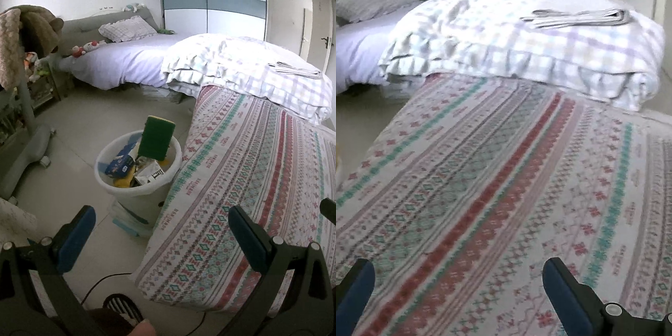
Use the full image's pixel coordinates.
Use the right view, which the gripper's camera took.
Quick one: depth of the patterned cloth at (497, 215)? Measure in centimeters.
26.7 centimeters from the camera.
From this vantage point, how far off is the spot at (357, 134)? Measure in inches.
34.9 inches or so.
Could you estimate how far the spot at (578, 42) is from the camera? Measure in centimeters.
It's 39.0 centimeters away.
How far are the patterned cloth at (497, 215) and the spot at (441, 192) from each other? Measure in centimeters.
About 7.4 centimeters apart.
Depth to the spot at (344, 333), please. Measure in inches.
I'd say 2.2 inches.
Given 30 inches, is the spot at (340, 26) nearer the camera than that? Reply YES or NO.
NO
